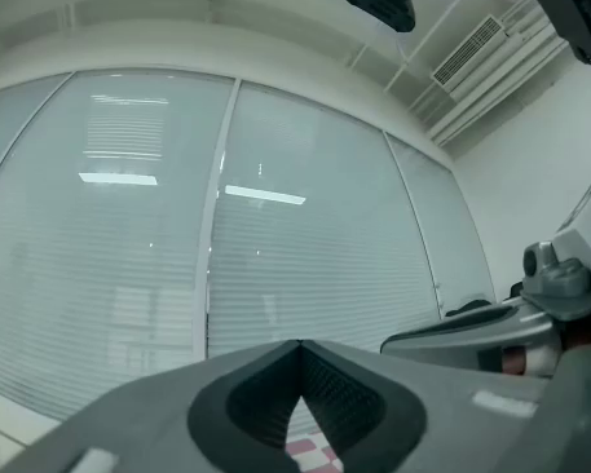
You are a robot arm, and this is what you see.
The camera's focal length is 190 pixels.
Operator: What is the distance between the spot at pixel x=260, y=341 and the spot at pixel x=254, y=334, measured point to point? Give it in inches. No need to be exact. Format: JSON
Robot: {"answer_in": 1}
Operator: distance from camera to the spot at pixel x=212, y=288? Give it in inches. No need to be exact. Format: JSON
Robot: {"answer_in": 20}
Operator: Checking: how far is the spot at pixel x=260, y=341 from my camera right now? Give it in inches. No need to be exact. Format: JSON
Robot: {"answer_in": 20}
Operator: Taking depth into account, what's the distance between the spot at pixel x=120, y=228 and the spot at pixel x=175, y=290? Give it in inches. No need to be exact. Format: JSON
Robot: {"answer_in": 10}
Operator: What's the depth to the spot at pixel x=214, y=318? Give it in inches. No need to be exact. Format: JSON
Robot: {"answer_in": 19}
